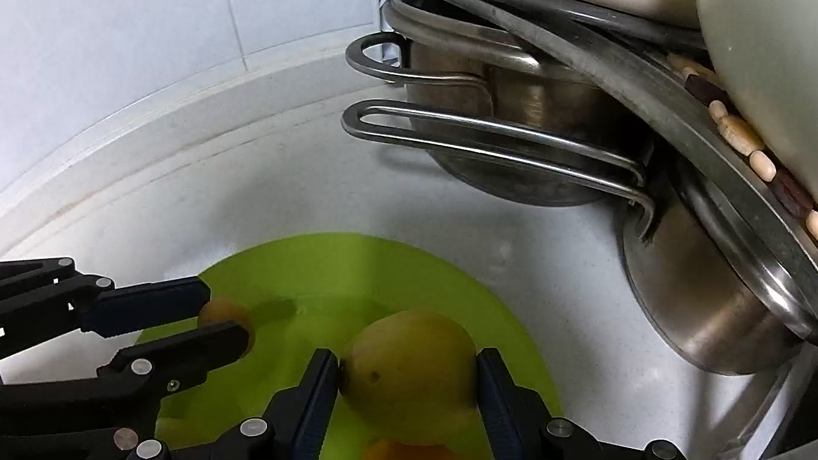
**Give your best guess for how wide the big yellow-green fruit at pixel (x=408, y=376) is. Answer in centimetres.**
4

**Guess how far the big yellow-green fruit at pixel (x=408, y=376) is from the lens. Answer in centimetres.**
10

